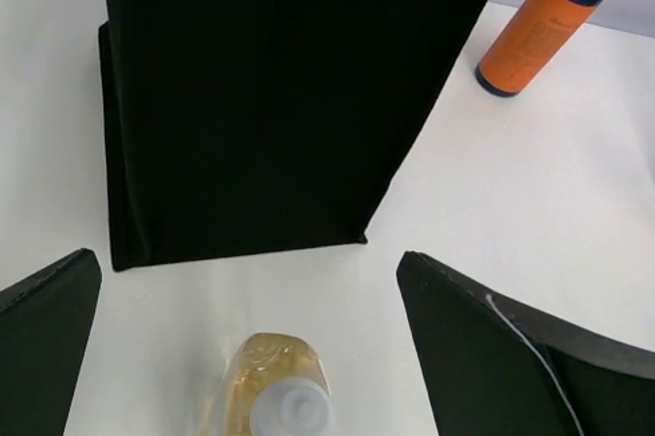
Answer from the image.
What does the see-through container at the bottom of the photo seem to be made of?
Clear plastic
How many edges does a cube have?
A cube has twelve edges.
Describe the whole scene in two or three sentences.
A camera looks down at a white surface with a large black, box-like object near the top. A clear bottle of yellowish liquid with a whitish cap is at the bottom, and an orange cylinder with dark blue ends is at the top right. Dark gripper fingers reach in from the left and right edges.
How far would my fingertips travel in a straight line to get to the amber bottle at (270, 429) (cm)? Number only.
8
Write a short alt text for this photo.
Dark gripper fingers above a white surface holding a black box-like object, a bottle of yellowish liquid and an orange cylinder.
